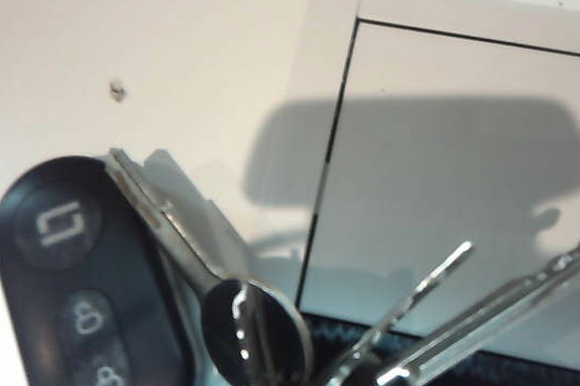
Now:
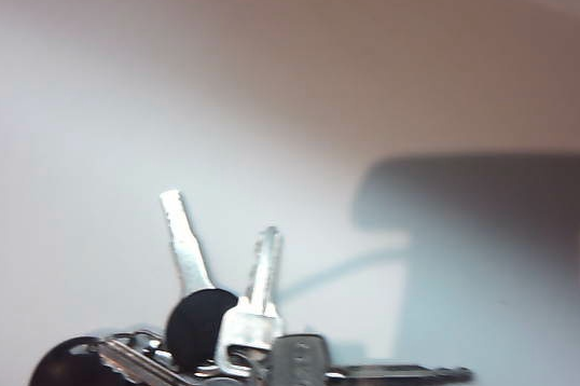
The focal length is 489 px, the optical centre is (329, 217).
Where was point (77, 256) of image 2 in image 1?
out of view
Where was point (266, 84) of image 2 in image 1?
out of view
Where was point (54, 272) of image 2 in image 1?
out of view
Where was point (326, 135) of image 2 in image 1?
out of view
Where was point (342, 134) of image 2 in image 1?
out of view
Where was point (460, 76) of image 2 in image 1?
out of view
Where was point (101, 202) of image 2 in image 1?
out of view
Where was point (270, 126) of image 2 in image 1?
out of view
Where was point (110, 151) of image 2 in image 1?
out of view
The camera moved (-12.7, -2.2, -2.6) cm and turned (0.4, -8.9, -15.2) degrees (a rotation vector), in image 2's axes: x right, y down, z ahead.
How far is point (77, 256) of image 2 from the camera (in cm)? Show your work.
Same point in image 1: out of view, so can't triangulate
Depth ≈ 18.3 cm
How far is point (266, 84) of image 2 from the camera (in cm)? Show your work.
Same point in image 1: out of view, so can't triangulate
Depth ≈ 19.2 cm
